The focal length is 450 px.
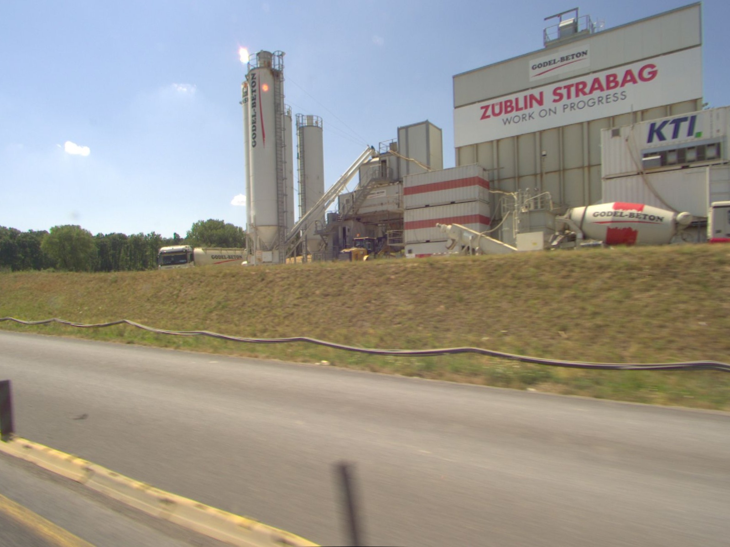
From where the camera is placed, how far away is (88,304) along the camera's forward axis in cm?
2067

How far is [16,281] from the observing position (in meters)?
28.0

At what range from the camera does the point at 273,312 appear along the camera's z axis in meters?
14.8

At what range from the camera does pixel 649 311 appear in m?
9.92

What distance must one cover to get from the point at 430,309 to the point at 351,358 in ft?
11.6

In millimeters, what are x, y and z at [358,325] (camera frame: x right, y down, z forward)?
(-196, 1422, 12781)

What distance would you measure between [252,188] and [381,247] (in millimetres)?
12269

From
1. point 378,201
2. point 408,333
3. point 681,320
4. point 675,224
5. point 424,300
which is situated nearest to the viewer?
point 681,320

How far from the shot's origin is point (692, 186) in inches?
998

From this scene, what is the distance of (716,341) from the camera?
8.83m

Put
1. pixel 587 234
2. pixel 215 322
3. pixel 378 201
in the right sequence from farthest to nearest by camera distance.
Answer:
1. pixel 378 201
2. pixel 587 234
3. pixel 215 322

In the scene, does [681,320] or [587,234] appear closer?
[681,320]

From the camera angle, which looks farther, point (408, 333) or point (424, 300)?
point (424, 300)

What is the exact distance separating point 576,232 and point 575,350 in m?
17.8

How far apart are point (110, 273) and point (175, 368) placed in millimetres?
18897

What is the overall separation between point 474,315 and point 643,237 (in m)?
16.4

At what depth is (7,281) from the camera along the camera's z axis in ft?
94.1

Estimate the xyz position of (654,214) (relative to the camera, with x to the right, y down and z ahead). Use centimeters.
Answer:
(1459, -284, 2311)

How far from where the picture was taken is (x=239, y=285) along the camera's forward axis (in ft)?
56.9

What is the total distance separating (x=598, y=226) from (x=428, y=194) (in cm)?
1314

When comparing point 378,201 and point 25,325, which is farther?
point 378,201

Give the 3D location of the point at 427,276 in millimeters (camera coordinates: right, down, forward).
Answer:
(1906, 89, 13789)

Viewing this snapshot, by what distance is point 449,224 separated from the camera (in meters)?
33.6
